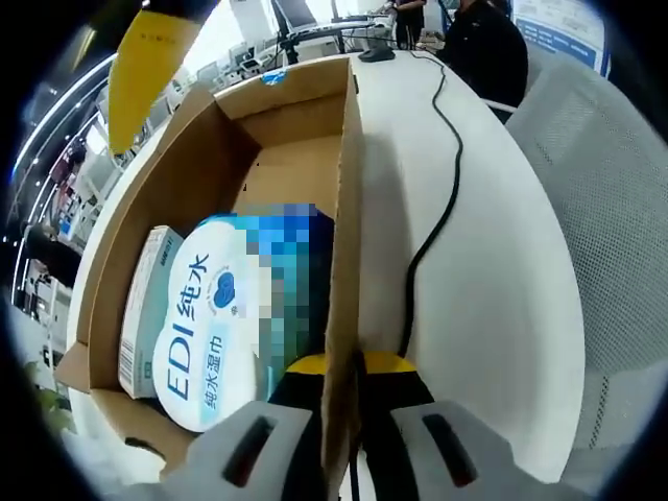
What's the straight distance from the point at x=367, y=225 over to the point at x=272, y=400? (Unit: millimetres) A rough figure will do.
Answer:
about 127 millimeters
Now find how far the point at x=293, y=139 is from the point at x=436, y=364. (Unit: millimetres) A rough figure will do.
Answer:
about 252 millimeters
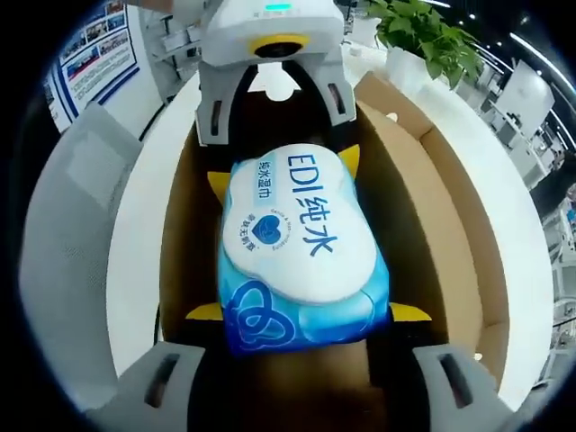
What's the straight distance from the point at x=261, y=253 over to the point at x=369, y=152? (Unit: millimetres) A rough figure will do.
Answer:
about 121 millimeters
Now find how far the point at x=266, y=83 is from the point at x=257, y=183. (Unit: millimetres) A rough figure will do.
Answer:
about 373 millimeters
